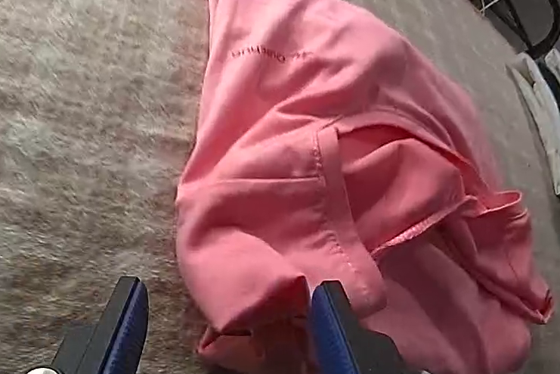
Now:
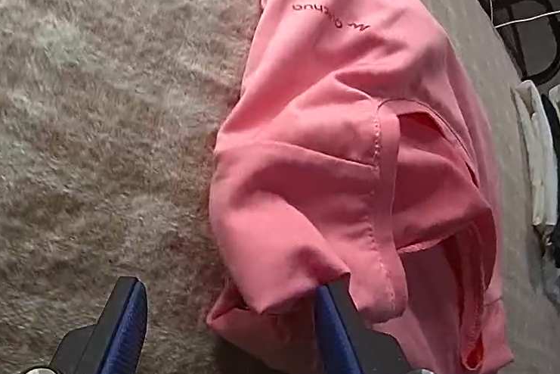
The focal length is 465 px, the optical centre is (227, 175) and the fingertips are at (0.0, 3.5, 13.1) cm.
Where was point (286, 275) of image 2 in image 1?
[240, 293]
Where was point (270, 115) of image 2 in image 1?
[219, 158]
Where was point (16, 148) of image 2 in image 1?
[7, 231]
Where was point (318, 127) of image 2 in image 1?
[259, 157]
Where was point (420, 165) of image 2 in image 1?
[370, 166]
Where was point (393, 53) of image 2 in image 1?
[340, 71]
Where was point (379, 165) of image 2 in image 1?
[324, 175]
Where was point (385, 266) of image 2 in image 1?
[353, 264]
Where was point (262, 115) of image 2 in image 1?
[214, 160]
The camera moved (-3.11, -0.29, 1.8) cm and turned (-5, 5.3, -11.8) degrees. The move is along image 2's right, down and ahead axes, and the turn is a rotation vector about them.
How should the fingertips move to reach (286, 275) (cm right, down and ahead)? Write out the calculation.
Same point in image 1: (240, 293)
Lens distortion: small
Without the rotation = (240, 293) rotated by (5, -5.3, 11.8) degrees = (177, 247)
Shift in x = 177 - 286 = -109 px
Pixels from centre = 177 - 227 = -50 px
Depth = (focal length · move right - pixels from centre · move ahead) / shift = (465 · (-3.11) - (-50) · 1.8) / (-109) = (-1446.15 - (-90)) / (-109) = -1356.15 / (-109) = 12.4 cm
Right of the camera = (x - centre x) · depth / focal length = (286 - 227) · 12.4 / 465 = 1.6 cm
Down from the camera = (y - centre y) · depth / focal length = (275 - 175) · 12.4 / 465 = 2.7 cm
From the fingertips = (right, down, depth) - fingertips = (1.6, 2.7, 12.4) - (0.0, 3.5, 13.1) = (1.6, -0.8, -0.7) cm
Between the fingers? yes
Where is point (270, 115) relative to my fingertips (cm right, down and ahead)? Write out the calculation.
Same point in image 1: (219, 158)
Lens distortion: small
Without the rotation = (219, 158) rotated by (5, -5.3, 11.8) degrees = (184, 111)
Shift in x = 184 - 270 = -86 px
Pixels from centre = 184 - 227 = -43 px
Depth = (focal length · move right - pixels from centre · move ahead) / shift = (465 · (-3.11) - (-43) · 1.8) / (-86) = (-1446.15 - (-77.4)) / (-86) = -1368.75 / (-86) = 15.9 cm
Right of the camera = (x - centre x) · depth / focal length = (270 - 227) · 15.9 / 465 = 1.5 cm
Down from the camera = (y - centre y) · depth / focal length = (115 - 175) · 15.9 / 465 = -2.1 cm
From the fingertips = (right, down, depth) - fingertips = (1.5, -2.1, 15.9) - (0.0, 3.5, 13.1) = (1.5, -5.6, 2.8) cm
Between the fingers? no
